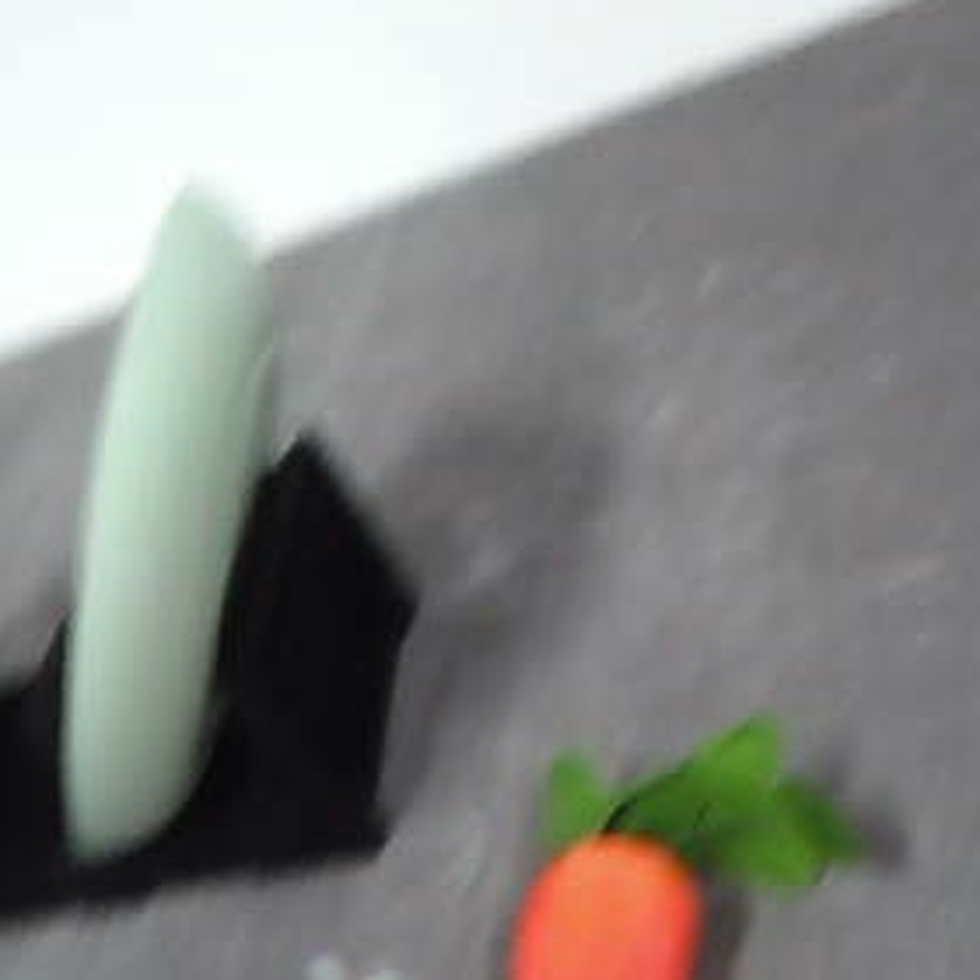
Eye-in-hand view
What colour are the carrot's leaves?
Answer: The carrot's leaves are bright green.
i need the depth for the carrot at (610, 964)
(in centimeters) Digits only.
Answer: 35.4
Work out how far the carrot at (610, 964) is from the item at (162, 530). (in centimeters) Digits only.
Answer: 14.5
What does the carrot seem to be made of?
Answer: Probably plastic, like a toy.
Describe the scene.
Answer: A toy-like orange carrot with leafy greens lies on a grey surface, partly cut off at the bottom of the photo. On the left, a long, pale green, rounded object stands out in front of a black angular shape. The background at the top left is bright white, and the picture is blurry.
